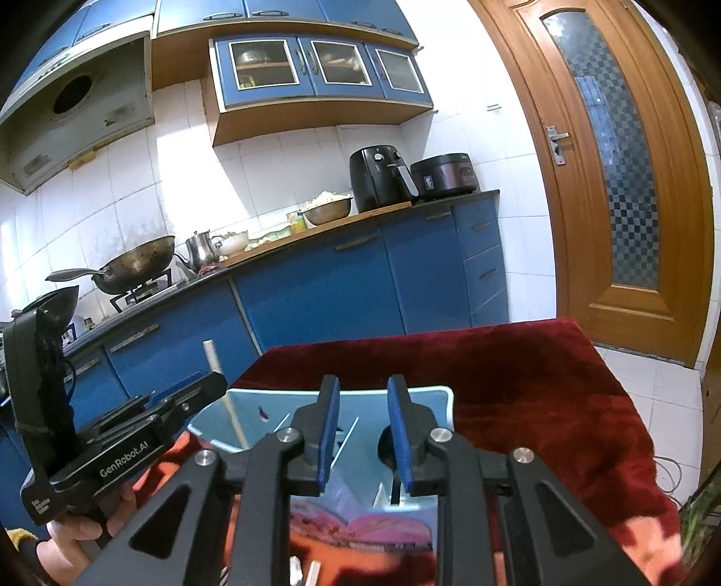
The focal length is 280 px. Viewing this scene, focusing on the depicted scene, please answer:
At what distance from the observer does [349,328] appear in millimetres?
811

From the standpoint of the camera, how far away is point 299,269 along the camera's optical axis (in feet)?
2.29

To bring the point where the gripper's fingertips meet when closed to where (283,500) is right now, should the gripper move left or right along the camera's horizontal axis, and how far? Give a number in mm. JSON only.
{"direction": "left", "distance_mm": 20}

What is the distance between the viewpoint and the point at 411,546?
13.3cm

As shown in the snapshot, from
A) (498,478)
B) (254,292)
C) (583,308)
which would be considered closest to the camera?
(498,478)

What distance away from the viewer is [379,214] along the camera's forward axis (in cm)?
78.1

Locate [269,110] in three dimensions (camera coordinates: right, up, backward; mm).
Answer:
(-341, 752, -784)

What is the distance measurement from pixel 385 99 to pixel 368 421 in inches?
52.11

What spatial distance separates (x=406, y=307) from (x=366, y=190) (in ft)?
1.71

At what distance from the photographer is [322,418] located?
0.09 m

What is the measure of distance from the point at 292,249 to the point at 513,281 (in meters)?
1.17

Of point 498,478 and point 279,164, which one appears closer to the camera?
point 498,478

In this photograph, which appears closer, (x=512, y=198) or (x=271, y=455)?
(x=271, y=455)

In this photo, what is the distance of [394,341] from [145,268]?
706 mm

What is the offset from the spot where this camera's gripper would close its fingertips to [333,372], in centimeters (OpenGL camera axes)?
(-4.3, -5.3, -27.8)

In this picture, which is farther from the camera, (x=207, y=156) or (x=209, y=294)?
(x=207, y=156)

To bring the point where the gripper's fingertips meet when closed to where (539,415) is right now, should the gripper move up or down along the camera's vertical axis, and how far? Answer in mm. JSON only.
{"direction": "down", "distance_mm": 61}

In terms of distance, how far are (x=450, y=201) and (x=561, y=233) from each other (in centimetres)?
56.9

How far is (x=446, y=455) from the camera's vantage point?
0.07 m

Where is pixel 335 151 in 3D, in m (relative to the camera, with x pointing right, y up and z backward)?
(-0.128, 0.809, -1.217)

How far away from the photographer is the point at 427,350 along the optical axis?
0.39m

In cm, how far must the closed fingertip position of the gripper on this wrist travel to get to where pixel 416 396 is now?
4.4

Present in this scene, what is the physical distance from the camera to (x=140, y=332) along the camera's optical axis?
18.82 inches

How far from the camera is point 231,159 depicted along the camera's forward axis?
95.6 centimetres

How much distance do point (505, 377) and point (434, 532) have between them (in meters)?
0.20

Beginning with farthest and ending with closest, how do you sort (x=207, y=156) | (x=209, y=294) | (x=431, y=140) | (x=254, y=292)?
1. (x=431, y=140)
2. (x=207, y=156)
3. (x=254, y=292)
4. (x=209, y=294)

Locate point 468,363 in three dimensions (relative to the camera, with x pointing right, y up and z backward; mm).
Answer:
(136, -65, -329)
